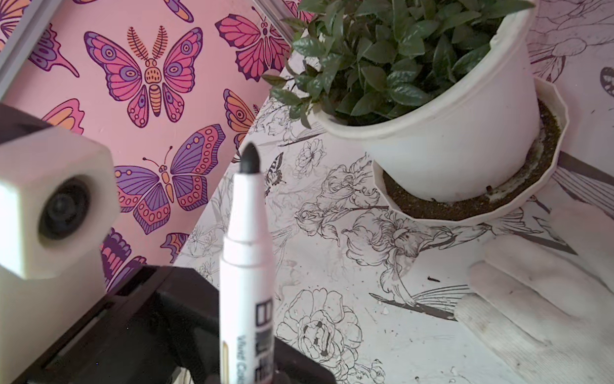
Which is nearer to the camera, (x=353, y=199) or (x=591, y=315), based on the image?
(x=591, y=315)

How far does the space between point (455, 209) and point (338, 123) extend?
14.3 centimetres

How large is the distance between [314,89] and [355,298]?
208mm

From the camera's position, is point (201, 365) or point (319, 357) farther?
point (319, 357)

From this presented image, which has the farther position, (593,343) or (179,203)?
(179,203)

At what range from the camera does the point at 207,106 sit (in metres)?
0.68

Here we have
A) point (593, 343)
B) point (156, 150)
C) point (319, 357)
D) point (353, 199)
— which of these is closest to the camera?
point (593, 343)

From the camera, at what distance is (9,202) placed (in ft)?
0.22

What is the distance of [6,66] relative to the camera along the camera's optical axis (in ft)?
1.41

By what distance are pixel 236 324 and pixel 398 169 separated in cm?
27.2

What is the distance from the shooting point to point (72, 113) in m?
0.52

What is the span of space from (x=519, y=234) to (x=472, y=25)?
0.16m

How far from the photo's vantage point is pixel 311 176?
0.49m

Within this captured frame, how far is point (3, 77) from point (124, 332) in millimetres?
546

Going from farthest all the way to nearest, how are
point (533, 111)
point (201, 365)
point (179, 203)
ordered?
point (179, 203), point (533, 111), point (201, 365)

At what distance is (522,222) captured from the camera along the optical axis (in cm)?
31.5

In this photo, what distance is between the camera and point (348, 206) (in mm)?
428

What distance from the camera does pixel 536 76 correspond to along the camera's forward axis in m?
0.37

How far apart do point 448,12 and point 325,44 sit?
8.0cm

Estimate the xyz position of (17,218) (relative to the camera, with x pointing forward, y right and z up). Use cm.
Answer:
(7.0, -7.1, -0.6)

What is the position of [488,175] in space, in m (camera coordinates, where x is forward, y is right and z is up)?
(0.318, 0.149, 0.012)

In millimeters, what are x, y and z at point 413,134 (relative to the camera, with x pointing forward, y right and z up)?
(262, 73, 38)

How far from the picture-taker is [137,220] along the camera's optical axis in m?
0.63
